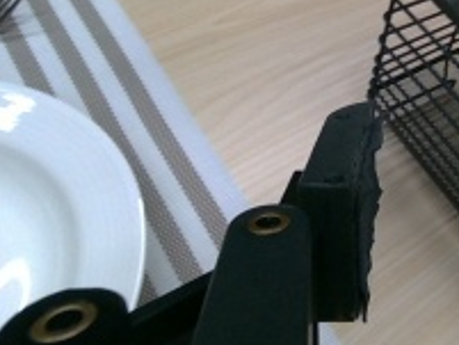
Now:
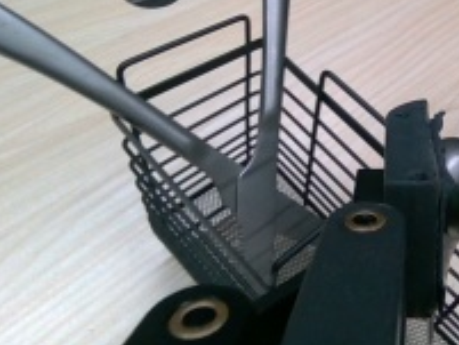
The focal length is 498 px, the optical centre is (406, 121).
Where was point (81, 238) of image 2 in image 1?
[295, 102]
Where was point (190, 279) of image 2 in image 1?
[389, 153]
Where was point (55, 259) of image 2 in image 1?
[276, 115]
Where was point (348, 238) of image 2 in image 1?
on the gripper
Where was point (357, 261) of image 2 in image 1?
on the gripper
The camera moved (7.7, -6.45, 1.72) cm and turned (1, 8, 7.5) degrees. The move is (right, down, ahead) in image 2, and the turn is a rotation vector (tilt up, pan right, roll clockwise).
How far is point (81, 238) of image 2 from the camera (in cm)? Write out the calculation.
In image 1: (295, 102)
Lens distortion: small
Without the rotation = (295, 102) rotated by (-1, -8, -7.5) degrees = (218, 130)
Shift in x = 218 - 81 = 137 px
Pixels from centre = 218 - 406 = -188 px
Depth = (focal length · move right - pixels from centre · move ahead) / shift = (498 · 7.7 - (-188) · 1.72) / 137 = (3834.6 - (-323.36)) / 137 = 4157.96 / 137 = 30.4 cm
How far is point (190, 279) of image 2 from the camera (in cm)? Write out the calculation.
In image 1: (389, 153)
Lens distortion: small
Without the rotation = (389, 153) rotated by (-1, -8, -7.5) degrees = (324, 169)
Shift in x = 324 - 190 = 134 px
Pixels from centre = 324 - 406 = -82 px
Depth = (focal length · move right - pixels from centre · move ahead) / shift = (498 · 7.7 - (-82) · 1.72) / 134 = (3834.6 - (-141.04)) / 134 = 3975.64 / 134 = 29.7 cm
